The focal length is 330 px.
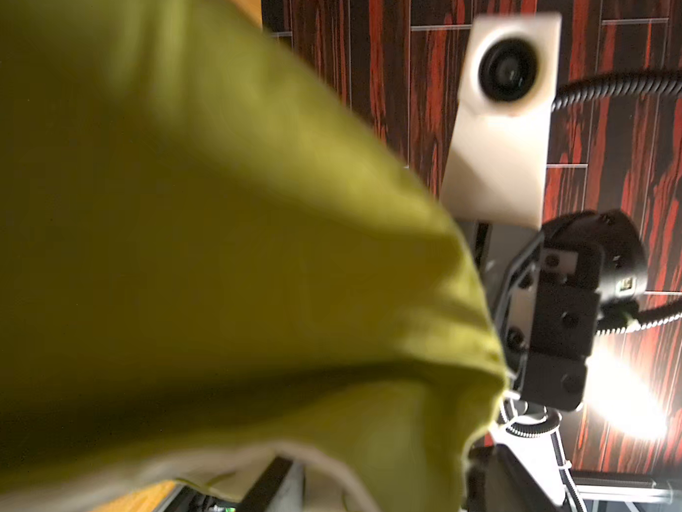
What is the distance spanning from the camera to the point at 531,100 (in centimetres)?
11.5

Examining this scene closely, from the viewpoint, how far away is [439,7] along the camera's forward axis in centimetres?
60.2

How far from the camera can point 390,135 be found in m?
0.65

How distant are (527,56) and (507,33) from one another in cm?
1.0

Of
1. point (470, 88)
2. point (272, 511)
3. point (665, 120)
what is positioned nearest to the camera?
point (272, 511)

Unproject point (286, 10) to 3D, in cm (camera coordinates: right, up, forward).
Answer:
(-9.3, 42.5, 66.6)

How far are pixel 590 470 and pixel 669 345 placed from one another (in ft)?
1.06

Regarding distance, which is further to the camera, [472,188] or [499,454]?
[472,188]

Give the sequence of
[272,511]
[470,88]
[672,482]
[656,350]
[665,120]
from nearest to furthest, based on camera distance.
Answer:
1. [272,511]
2. [470,88]
3. [665,120]
4. [656,350]
5. [672,482]

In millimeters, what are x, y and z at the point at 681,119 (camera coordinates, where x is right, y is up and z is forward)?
(615, 234, 526)

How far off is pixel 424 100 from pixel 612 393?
699mm

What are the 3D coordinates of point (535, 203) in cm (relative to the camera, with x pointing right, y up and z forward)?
(7.8, 2.0, 12.4)

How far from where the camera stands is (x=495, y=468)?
0.275 ft

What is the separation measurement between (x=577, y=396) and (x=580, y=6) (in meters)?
0.71

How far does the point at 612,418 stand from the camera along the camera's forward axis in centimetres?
63.9

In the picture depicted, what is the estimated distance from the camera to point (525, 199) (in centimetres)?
12.5

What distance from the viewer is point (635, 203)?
0.56 metres

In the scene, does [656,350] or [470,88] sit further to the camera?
[656,350]

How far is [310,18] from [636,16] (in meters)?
0.58

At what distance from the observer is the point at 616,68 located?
1.783 ft

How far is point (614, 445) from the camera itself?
25.52 inches

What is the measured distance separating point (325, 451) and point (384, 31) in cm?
70.5
